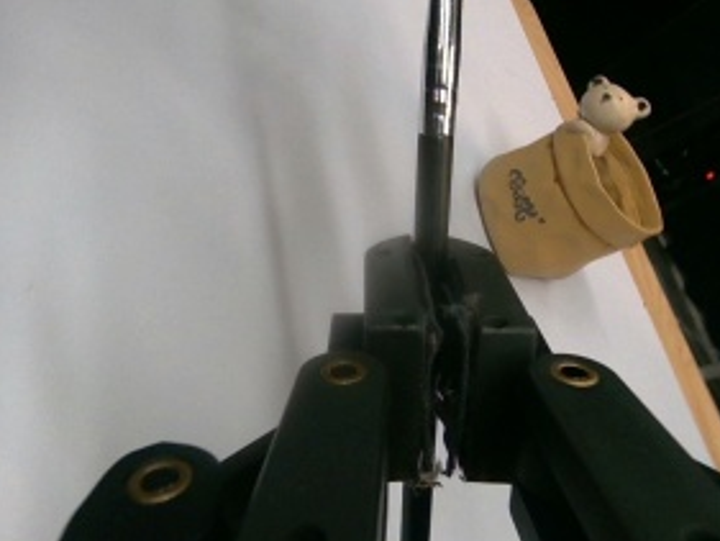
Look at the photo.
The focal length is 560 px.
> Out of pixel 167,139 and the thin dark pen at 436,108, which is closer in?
The thin dark pen at 436,108, by the look of it.
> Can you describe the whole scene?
A black gripper with brass-coloured rings at its joints grips a slim, dark and silvery rod above a white surface. To the right, a tan pot with dark writing and a little pale bear at its rim leans at an angle in the view. Beyond the wooden-looking edge, the background is dark with a small red light.
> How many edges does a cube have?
12 edges
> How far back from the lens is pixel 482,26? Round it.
I'd estimate 18 in.
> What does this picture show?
A black robot gripper holds a thin dark rod with a shiny metal section over a white surface, near a tan fabric pot with a small bear figure on it.
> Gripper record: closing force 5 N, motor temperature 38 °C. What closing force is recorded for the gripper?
5 N
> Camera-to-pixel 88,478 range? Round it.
It's about 6 in away.
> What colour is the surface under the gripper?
The surface is white.
